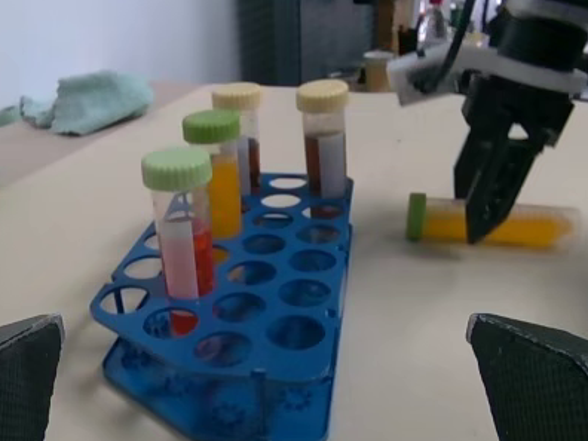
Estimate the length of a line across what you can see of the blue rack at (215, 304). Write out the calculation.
True span ≈ 13.0 cm
Edges: (100, 290), (340, 320)
Span in pixels = √((340 - 100)² + (320 - 290)²) = 242 px
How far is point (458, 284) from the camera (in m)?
0.373
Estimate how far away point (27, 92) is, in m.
0.853
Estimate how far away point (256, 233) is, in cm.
36.9
